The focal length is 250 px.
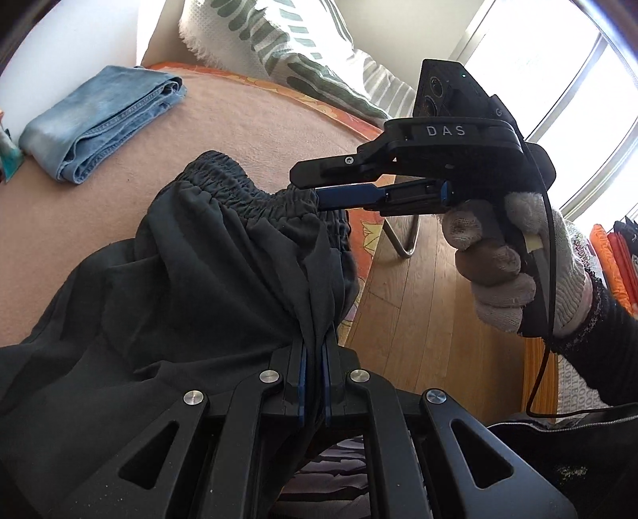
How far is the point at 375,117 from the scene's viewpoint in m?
0.40

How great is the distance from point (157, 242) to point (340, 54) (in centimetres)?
84.1

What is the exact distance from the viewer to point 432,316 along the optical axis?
0.69 metres

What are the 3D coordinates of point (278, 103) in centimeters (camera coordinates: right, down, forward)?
(-5.9, -25.7, 32.9)

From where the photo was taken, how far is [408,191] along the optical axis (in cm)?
15.6

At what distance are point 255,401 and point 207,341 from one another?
79mm

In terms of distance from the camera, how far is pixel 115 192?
179 millimetres

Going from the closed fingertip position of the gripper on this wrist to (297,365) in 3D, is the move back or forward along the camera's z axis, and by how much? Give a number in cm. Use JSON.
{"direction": "back", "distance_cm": 4.9}

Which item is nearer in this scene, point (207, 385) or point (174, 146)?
point (207, 385)

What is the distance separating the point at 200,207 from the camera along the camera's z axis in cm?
13.2

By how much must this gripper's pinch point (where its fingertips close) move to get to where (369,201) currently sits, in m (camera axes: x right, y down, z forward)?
(0.036, -0.076, 0.023)

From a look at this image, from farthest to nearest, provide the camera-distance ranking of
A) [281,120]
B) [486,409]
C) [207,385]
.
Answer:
[486,409] > [281,120] > [207,385]

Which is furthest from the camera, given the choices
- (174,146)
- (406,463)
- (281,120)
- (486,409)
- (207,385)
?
(486,409)

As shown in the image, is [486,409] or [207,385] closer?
[207,385]

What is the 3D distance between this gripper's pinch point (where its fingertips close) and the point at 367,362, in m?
0.51

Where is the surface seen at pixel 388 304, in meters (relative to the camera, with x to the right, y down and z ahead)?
(0.206, 0.109, 0.663)

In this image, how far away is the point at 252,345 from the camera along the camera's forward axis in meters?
0.13

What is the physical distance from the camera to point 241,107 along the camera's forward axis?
0.30m

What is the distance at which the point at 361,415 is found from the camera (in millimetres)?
61

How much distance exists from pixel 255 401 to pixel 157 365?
0.10 m

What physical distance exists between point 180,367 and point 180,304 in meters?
0.04

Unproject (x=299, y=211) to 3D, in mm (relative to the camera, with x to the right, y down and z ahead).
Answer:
(-9, -30, 137)

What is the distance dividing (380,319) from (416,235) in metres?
0.34

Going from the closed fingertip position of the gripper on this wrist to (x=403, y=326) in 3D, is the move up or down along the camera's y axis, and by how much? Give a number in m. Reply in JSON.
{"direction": "down", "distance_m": 0.137}

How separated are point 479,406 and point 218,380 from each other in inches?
35.05

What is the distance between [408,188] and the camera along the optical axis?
0.16m
